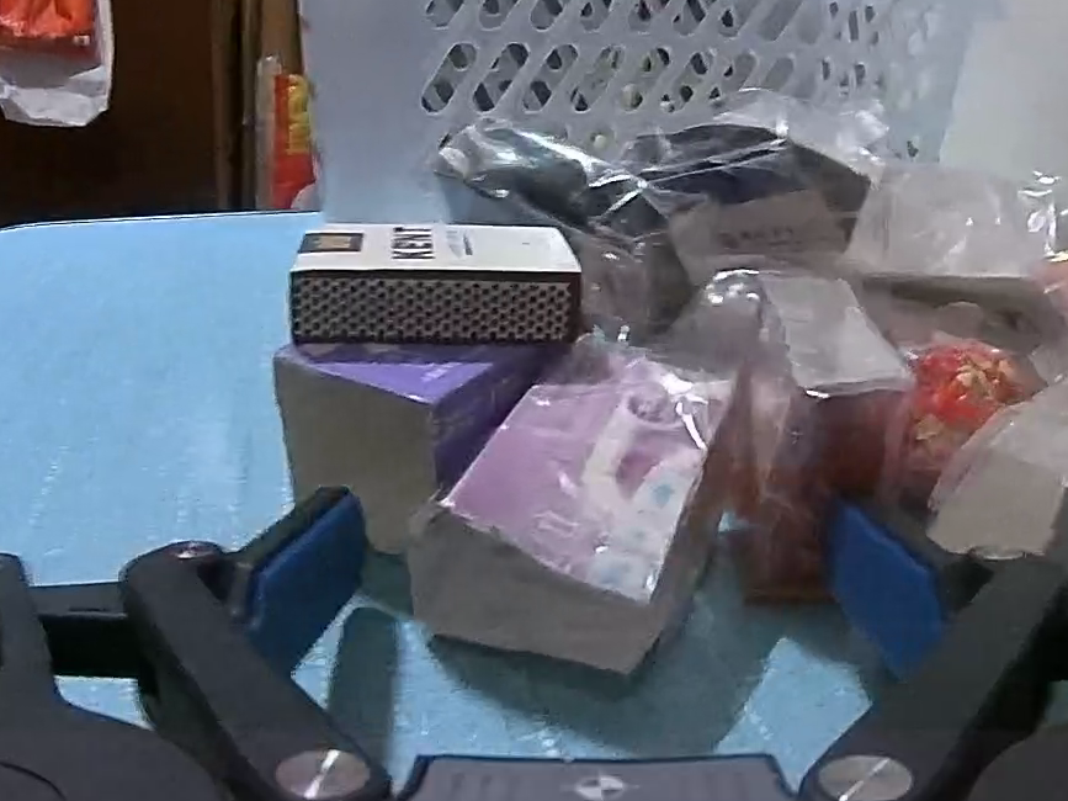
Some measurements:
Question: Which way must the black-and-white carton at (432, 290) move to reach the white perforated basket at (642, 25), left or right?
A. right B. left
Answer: A

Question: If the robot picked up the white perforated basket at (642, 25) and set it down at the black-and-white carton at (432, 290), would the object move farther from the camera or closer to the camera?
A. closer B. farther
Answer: A

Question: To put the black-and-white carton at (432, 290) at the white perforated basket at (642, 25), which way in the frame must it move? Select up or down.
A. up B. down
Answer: A

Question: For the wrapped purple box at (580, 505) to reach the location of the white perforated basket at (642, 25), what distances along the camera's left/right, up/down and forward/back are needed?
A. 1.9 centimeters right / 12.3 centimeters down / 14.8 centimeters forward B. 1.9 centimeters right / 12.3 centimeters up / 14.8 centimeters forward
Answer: B

